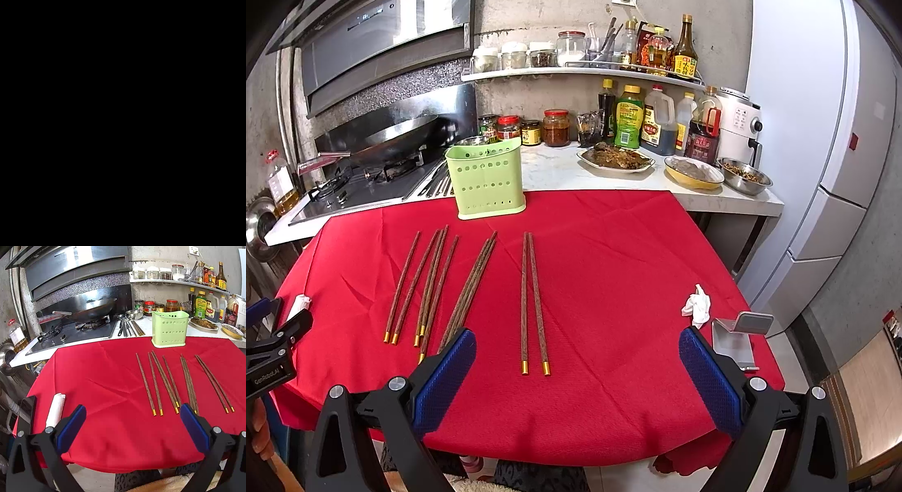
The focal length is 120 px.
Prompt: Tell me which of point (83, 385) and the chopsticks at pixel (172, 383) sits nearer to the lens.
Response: chopsticks at pixel (172, 383)

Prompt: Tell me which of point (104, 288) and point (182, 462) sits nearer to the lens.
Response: point (182, 462)

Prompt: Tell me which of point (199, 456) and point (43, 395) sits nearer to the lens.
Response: point (199, 456)

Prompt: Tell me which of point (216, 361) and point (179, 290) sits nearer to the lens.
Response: point (216, 361)

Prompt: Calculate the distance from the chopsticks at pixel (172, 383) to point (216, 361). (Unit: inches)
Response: 9.1

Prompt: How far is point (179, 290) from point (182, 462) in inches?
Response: 39.8

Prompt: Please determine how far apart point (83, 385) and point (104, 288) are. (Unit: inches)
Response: 30.2

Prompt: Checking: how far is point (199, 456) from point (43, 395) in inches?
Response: 19.0

